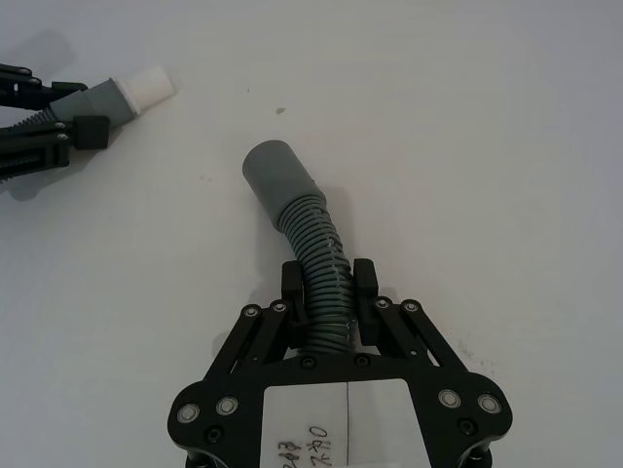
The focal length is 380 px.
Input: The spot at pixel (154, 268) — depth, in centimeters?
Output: 17 centimeters
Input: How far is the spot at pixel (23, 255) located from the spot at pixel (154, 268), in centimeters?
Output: 7 centimeters
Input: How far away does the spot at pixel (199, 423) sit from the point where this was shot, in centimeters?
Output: 10 centimeters
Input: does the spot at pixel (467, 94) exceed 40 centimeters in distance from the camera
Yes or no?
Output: No
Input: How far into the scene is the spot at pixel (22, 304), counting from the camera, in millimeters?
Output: 169 millimeters
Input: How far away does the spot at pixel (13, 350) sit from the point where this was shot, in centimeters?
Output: 16 centimeters
